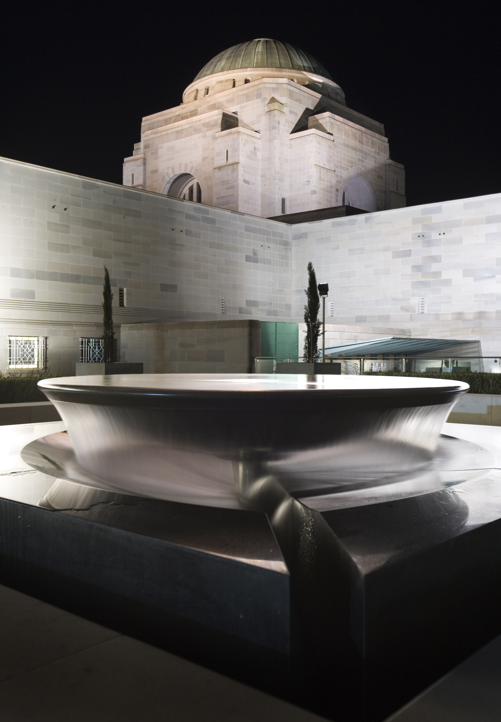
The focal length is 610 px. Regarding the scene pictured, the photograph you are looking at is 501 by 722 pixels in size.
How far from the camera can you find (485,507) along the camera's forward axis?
9.06 ft

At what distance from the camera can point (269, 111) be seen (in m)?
32.9

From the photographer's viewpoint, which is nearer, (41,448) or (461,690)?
(461,690)

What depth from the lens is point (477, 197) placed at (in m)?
24.9

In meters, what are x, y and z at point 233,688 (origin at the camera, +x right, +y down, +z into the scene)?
(-0.05, 1.06, 1.95)

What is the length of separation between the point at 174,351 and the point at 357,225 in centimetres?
1210

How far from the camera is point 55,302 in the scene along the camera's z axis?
21.4 meters

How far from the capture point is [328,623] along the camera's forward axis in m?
2.38

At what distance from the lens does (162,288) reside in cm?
2494

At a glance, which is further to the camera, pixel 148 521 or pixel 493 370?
pixel 493 370

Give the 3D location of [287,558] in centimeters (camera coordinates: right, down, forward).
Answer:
(16, 88, 269)

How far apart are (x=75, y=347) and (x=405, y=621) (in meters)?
21.1

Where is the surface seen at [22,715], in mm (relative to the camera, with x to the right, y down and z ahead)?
(-679, 1056, 1809)

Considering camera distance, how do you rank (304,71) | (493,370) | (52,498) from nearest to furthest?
(52,498)
(493,370)
(304,71)

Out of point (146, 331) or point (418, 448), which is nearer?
point (418, 448)

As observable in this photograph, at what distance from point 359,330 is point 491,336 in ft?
18.8

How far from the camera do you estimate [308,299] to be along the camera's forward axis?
2342 cm

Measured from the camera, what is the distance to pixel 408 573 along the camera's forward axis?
2.25 meters

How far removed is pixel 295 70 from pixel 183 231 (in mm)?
17778

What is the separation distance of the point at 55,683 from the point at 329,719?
921mm

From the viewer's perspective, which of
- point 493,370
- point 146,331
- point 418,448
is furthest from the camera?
point 146,331

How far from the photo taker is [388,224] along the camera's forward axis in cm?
2705

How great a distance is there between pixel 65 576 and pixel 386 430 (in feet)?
5.82
